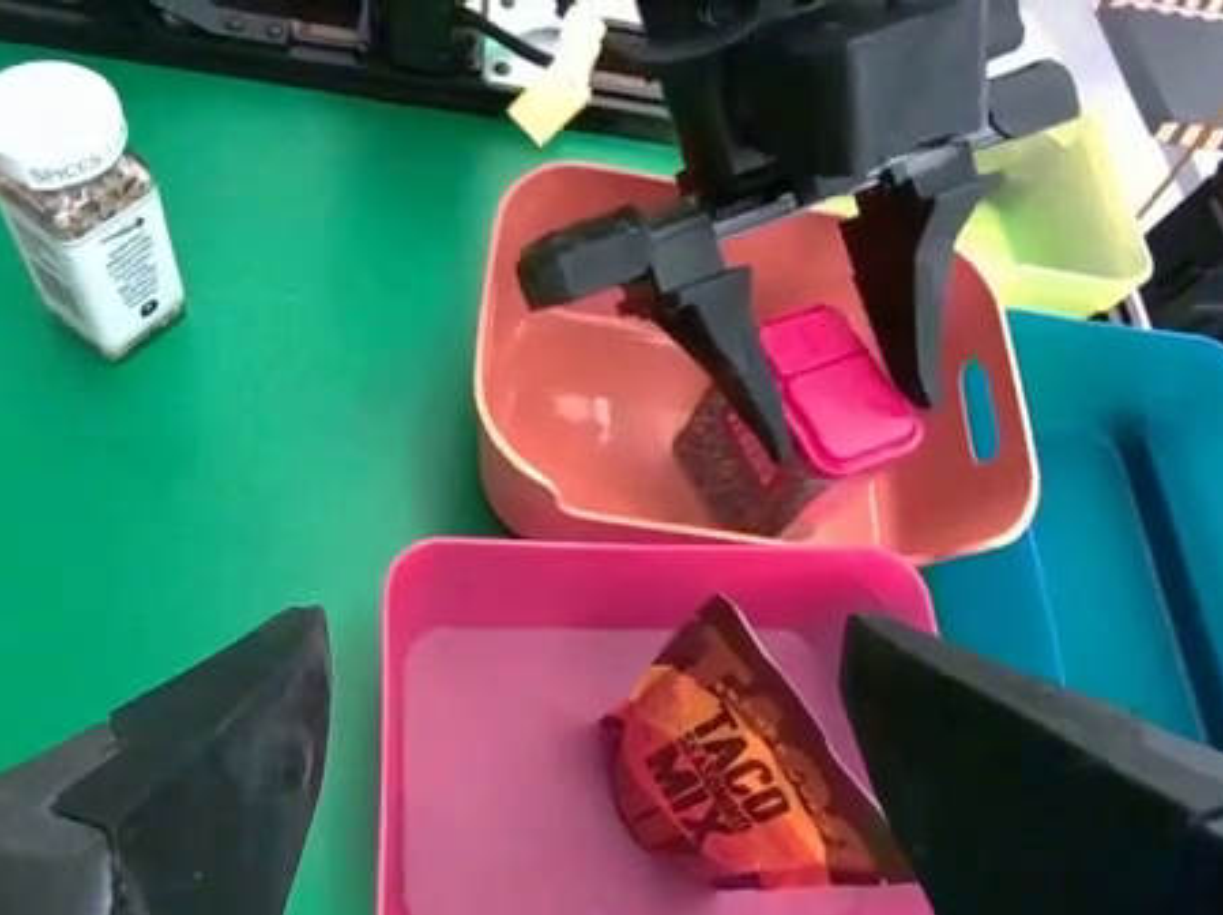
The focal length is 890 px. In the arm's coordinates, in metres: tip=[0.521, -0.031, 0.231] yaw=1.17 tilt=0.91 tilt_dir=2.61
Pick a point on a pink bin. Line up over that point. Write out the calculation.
Pink bin: at (442, 791)
Spot straight below the gripper: (436, 885)
Offset right in the image ≈ 0.001 m
Offset up in the image ≈ 0.031 m
Image right, in the arm's axes = (cos(yaw), sin(yaw)) = (cos(1.17), sin(1.17)) = (0.390, 0.921)
Image up, in the arm's axes = (-sin(yaw), cos(yaw)) = (-0.921, 0.390)
Move = offset right × image right + offset up × image up = 0.001 × (0.390, 0.921) + 0.031 × (-0.921, 0.390) = (-0.028, 0.013) m
New position = tip + move = (0.521, -0.031) + (-0.028, 0.013) = (0.493, -0.018) m
Length of the move = √((-0.028)² + 0.013²) = 0.031 m
Lined up before moving (within 0.02 m)? 0.031 ≥ 0.02, so no
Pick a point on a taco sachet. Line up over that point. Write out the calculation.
Taco sachet: at (742, 777)
Spot straight below the gripper: (436, 885)
Offset right in the image ≈ 0.080 m
Offset up in the image ≈ 0.021 m
Image right, in the arm's axes = (cos(yaw), sin(yaw)) = (cos(1.17), sin(1.17)) = (0.390, 0.921)
Image up, in the arm's axes = (-sin(yaw), cos(yaw)) = (-0.921, 0.390)
Move = offset right × image right + offset up × image up = 0.080 × (0.390, 0.921) + 0.021 × (-0.921, 0.390) = (0.012, 0.082) m
New position = tip + move = (0.521, -0.031) + (0.012, 0.082) = (0.533, 0.051) m
Length of the move = √(0.012² + 0.082²) = 0.083 m
Lined up before moving (within 0.02 m)? 0.083 ≥ 0.02, so no
